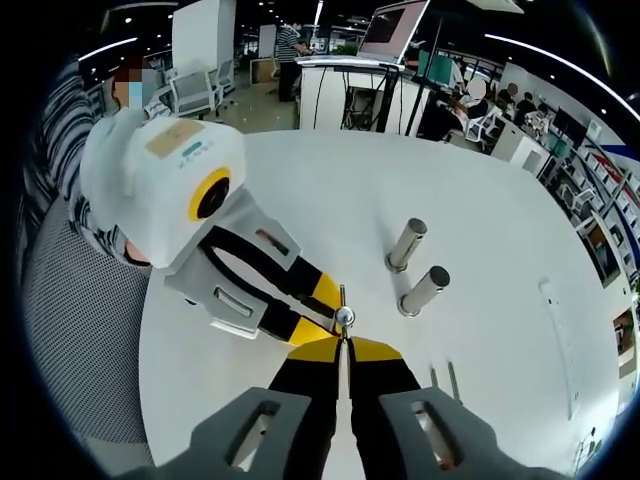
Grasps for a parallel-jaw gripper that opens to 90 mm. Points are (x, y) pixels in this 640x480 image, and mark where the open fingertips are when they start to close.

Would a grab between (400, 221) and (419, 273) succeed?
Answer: Yes

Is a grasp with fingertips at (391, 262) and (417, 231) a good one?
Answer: Yes

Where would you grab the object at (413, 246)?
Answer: [[390, 243], [420, 245]]

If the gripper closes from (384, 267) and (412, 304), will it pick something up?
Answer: No

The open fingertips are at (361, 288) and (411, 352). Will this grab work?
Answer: No

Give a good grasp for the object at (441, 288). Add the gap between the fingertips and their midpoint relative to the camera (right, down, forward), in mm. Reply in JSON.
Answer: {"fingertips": [[408, 275], [438, 309]], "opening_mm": 42, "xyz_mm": [79, 42, 171]}

